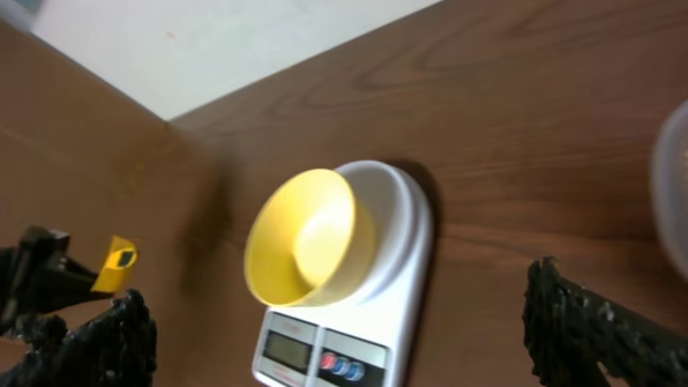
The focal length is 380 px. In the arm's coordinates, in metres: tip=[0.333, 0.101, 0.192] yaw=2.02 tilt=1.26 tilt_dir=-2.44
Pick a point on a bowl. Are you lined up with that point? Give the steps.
Bowl: pixel (305, 236)
Going straight down, the gripper lands: below the image
Error right in the image ≈ -0.143 m
Error up in the image ≈ 0.166 m
Image right, in the arm's axes = (cos(yaw), sin(yaw)) = (cos(2.02), sin(2.02)) = (-0.434, 0.901)
Image up, in the arm's axes = (-sin(yaw), cos(yaw)) = (-0.901, -0.434)
Move = error right × image right + error up × image up = -0.143 × (-0.434, 0.901) + 0.166 × (-0.901, -0.434) = (-0.088, -0.201) m
New position = tip + move = (0.333, 0.101) + (-0.088, -0.201) = (0.245, -0.100) m
Length of the move = √((-0.088)² + (-0.201)²) = 0.219 m
Lined up (within 0.02 m)? 0.219 ≥ 0.02, so no
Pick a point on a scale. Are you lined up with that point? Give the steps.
Scale: pixel (404, 263)
Going straight down, the gripper lands: below the image
Error right in the image ≈ -0.052 m
Error up in the image ≈ 0.111 m
Image right, in the arm's axes = (cos(yaw), sin(yaw)) = (cos(2.02), sin(2.02)) = (-0.434, 0.901)
Image up, in the arm's axes = (-sin(yaw), cos(yaw)) = (-0.901, -0.434)
Move = error right × image right + error up × image up = -0.052 × (-0.434, 0.901) + 0.111 × (-0.901, -0.434) = (-0.077, -0.095) m
New position = tip + move = (0.333, 0.101) + (-0.077, -0.095) = (0.256, 0.006) m
Length of the move = √((-0.077)² + (-0.095)²) = 0.122 m
Lined up (within 0.02 m)? 0.122 ≥ 0.02, so no
